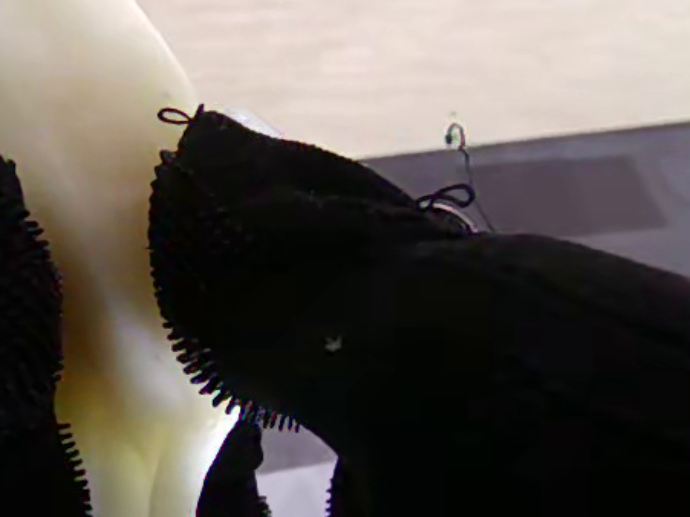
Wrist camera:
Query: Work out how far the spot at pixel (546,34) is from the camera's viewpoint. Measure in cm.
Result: Somewhere near 41.7 centimetres.
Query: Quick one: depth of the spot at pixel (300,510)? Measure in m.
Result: 0.367 metres or so.
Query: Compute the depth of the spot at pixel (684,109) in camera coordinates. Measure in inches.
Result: 22.1 inches.
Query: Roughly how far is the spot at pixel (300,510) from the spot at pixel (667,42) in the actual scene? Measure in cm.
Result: They're about 30.2 centimetres apart.
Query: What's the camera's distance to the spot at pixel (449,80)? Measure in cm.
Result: Its depth is about 42.7 centimetres.
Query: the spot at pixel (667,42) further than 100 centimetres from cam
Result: No
